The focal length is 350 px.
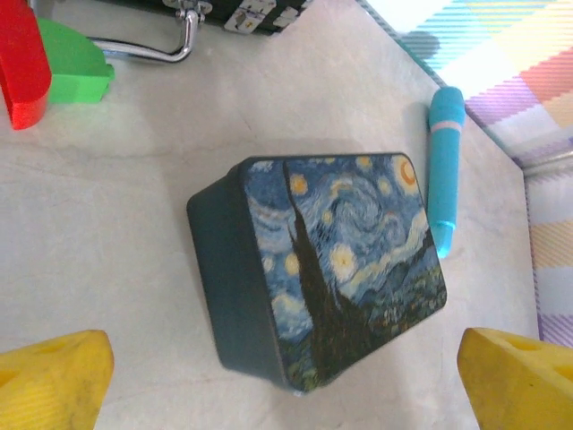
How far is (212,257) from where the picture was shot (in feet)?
0.719

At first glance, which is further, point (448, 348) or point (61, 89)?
point (448, 348)

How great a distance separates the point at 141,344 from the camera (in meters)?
0.207

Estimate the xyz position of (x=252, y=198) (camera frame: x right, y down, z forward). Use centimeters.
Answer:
(-1.5, -0.9, 18.5)

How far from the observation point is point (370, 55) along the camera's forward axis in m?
0.432

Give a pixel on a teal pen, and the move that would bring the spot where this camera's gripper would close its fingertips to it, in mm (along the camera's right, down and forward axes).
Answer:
(443,171), offset (198, -90, 336)

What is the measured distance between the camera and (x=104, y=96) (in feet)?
0.736

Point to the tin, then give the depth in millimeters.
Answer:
(341, 269), 214 millimeters

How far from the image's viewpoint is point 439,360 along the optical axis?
385 mm

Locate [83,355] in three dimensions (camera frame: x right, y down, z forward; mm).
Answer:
(-46, 32, 81)

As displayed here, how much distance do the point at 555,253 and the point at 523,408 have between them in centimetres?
74.2

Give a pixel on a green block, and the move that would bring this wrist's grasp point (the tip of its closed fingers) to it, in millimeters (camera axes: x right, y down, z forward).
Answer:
[72, 72], offset (-112, -112, 92)

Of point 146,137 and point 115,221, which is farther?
point 146,137

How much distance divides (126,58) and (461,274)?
0.444 metres

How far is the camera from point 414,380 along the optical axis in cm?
35.2

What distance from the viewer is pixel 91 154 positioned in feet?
0.697

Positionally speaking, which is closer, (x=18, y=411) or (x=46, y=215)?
(x=18, y=411)

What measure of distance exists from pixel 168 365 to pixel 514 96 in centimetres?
64.5

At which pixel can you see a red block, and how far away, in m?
[21, 63], 0.172 m

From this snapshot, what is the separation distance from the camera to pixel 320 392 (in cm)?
27.8

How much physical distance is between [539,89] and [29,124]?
0.674 m
